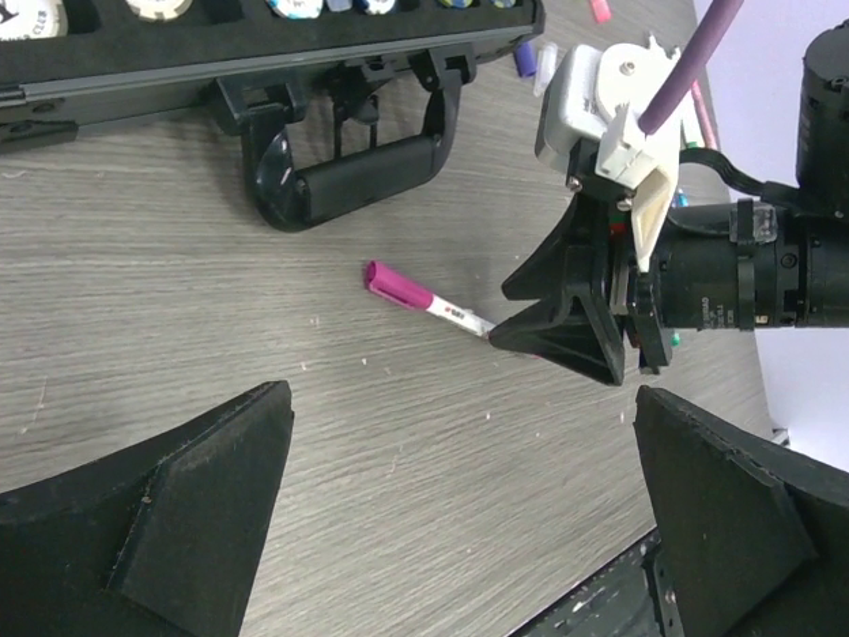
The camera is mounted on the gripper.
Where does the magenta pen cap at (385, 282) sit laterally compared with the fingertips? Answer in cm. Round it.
left 4

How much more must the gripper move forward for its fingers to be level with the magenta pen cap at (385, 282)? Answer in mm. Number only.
132

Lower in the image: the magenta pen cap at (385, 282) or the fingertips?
the fingertips

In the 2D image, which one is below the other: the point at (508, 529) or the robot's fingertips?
the point at (508, 529)

